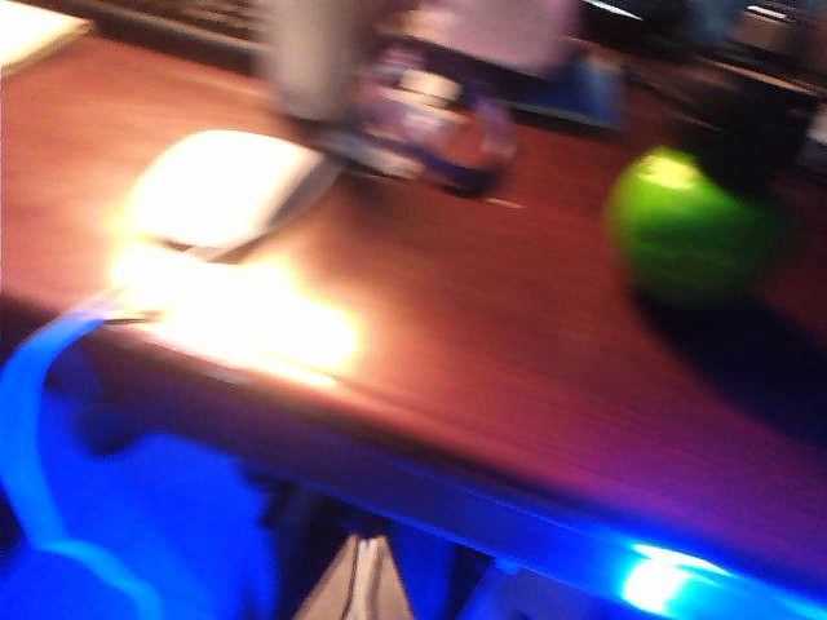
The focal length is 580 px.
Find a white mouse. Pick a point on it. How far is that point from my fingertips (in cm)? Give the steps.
Where the fingertips would meet: at (367, 546), depth ≈ 9.5 cm
White mouse: at (220, 187), depth ≈ 30.9 cm
Ahead = object depth − fingertip depth = 30.9 − 9.5 = 21.4 cm
Right of the fingertips ≈ -9.8 cm
Down from the fingertips ≈ -10.3 cm
Straight-line distance = √(ahead² + right² + down²) = √(21.4² + (-9.8)² + (-10.3)²) = 25.7 cm
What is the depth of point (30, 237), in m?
0.28
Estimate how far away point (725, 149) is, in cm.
25.9
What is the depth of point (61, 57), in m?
0.42
